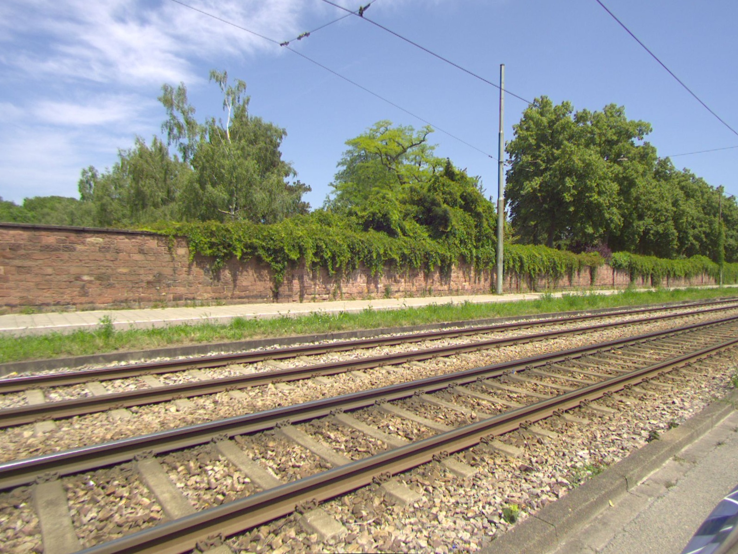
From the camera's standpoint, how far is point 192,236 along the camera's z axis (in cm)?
1349

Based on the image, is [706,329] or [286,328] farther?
[706,329]

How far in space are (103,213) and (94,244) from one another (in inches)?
1931

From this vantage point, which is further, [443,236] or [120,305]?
[443,236]

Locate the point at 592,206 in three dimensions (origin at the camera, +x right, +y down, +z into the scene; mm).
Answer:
(17675, -5381, 36000)

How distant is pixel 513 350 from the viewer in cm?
899

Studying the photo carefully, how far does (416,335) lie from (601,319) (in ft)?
27.8

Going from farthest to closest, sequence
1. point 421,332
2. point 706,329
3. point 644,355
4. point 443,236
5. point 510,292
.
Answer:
point 510,292
point 443,236
point 706,329
point 421,332
point 644,355

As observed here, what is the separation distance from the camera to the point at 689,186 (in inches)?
2380

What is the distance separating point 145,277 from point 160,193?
1113 inches

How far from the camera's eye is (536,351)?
29.5 feet

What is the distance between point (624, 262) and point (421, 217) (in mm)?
22749

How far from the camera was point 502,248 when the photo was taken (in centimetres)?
2364

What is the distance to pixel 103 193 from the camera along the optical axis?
53.3m

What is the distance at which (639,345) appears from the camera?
9.80 m

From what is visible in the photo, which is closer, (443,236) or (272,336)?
(272,336)

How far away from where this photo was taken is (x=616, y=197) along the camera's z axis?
118ft

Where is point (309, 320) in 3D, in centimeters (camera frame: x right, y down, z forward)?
(-134, 95, 1032)

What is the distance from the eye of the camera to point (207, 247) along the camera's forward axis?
13751 mm

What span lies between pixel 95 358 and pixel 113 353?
249 mm

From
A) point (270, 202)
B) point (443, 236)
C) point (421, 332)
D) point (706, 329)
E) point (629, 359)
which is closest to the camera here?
point (629, 359)

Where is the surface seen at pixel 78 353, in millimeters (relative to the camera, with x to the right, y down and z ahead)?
(-4350, 1102, 6887)

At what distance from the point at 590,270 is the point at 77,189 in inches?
3034
